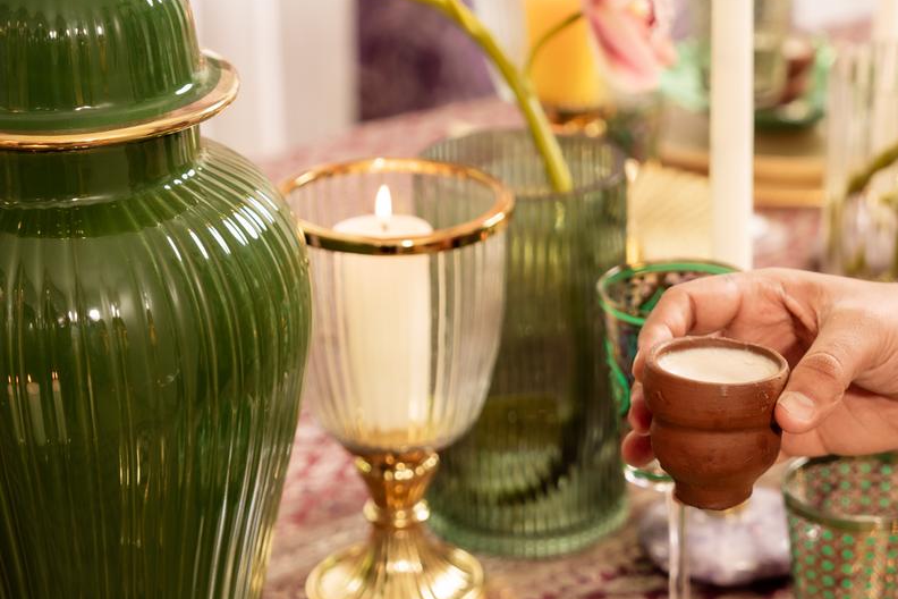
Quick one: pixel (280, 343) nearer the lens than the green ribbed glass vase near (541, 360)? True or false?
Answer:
true
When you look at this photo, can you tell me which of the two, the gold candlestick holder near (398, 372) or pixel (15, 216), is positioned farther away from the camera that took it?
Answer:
the gold candlestick holder near (398, 372)
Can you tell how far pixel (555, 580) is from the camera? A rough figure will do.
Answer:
5 ft
